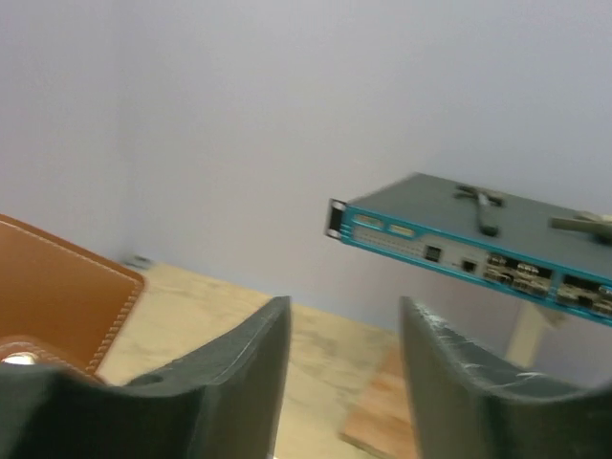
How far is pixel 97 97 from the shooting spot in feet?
2.61

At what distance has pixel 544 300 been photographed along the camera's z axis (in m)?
0.35

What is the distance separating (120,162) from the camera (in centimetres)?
88.6

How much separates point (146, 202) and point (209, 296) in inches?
9.82

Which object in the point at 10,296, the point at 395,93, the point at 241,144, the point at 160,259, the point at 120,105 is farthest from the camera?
the point at 160,259

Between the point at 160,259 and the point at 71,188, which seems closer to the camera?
the point at 71,188

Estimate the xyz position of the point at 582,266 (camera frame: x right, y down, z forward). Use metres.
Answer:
(0.246, 0.033, 0.344)

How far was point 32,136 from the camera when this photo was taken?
704 millimetres

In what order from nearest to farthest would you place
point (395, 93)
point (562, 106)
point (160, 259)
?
point (562, 106) < point (395, 93) < point (160, 259)

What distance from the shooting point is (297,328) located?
756mm

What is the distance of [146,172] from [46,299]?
29.02 inches

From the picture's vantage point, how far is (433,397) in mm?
88

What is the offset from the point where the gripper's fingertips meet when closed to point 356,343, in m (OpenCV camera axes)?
(0.077, 0.174, 0.581)

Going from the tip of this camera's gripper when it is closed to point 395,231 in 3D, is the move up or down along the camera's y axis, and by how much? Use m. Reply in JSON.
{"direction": "up", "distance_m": 0.026}

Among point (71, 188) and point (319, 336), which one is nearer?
point (319, 336)

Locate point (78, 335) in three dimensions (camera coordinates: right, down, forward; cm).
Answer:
(-9.6, 4.5, 18.6)

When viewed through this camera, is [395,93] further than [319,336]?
No

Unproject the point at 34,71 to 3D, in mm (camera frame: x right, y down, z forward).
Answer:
(-414, -243, 682)

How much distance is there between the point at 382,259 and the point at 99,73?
61.1cm

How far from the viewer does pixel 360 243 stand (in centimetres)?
43.4

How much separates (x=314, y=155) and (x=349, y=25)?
21.1cm

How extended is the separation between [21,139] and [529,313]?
0.78m

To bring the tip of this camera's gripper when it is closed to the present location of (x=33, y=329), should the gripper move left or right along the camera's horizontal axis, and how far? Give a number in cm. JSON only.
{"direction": "left", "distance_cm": 12.5}

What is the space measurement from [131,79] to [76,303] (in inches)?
29.05

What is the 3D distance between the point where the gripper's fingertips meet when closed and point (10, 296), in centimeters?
14.0

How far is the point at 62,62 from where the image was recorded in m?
0.72

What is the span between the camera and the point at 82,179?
81.3 centimetres
